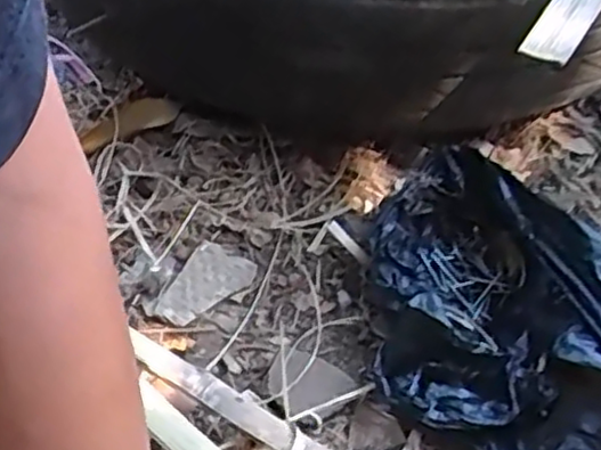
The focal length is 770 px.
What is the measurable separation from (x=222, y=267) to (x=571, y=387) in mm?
228

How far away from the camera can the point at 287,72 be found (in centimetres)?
52.4

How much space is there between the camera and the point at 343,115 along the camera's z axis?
0.556 meters

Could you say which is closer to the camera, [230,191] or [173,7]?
[173,7]

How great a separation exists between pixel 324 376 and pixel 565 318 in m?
0.145

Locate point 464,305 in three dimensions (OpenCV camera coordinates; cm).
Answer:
(10.7, 5.4, 52.9)

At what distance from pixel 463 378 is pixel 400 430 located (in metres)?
0.049

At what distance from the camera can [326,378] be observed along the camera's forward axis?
473mm

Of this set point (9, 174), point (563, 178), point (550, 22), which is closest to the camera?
point (9, 174)

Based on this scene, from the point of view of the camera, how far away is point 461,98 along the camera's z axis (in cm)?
52.8

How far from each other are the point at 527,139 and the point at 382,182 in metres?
0.122

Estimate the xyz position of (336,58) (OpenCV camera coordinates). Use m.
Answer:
(0.021, -0.104, 0.497)

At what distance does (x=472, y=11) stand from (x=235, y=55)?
15.2 cm

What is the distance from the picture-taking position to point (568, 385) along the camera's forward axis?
47.6 centimetres

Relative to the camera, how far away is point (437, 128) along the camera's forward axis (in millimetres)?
560

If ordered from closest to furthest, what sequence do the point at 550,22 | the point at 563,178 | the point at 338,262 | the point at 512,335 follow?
the point at 550,22 < the point at 512,335 < the point at 338,262 < the point at 563,178

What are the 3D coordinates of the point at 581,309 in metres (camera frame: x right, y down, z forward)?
(0.158, 0.049, 0.468)

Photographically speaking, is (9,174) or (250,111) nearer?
(9,174)

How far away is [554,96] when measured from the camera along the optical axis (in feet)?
1.869

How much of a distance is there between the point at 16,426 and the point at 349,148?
423 mm

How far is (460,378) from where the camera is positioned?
18.15 inches

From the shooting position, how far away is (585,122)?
0.639 metres

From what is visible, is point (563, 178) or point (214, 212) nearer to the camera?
point (214, 212)
